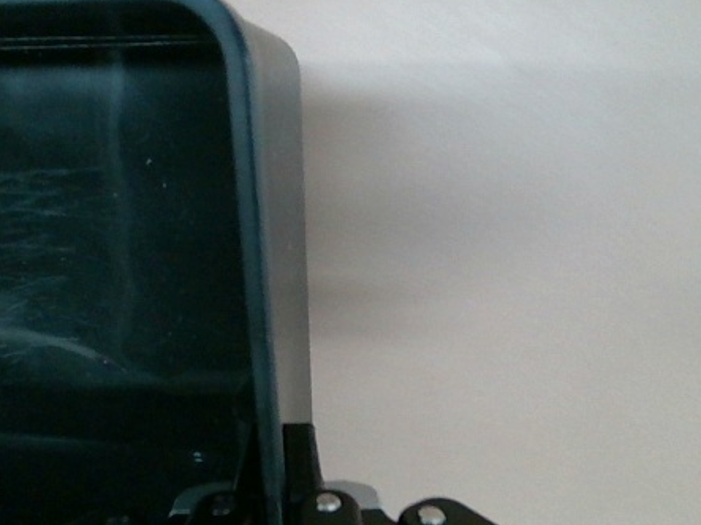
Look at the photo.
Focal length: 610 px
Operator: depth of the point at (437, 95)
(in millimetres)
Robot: 276 mm
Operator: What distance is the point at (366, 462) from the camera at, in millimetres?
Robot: 327 mm
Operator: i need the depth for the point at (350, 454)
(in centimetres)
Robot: 32.5 cm
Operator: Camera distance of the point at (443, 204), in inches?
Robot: 11.4 in
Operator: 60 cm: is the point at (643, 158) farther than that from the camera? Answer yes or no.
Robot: no
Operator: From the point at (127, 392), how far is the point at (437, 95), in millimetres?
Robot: 182 mm
